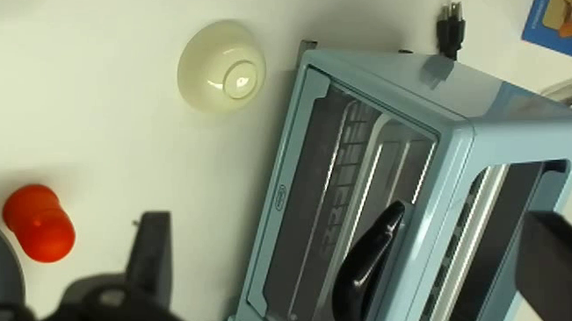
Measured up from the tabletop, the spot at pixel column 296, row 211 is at 6 cm.
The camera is 45 cm above the tabletop.
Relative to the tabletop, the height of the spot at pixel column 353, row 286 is 18 cm.
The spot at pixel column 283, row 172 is 4 cm above the tabletop.
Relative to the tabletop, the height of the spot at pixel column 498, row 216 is 16 cm.
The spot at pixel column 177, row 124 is 0 cm above the tabletop.
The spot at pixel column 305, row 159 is 6 cm above the tabletop.
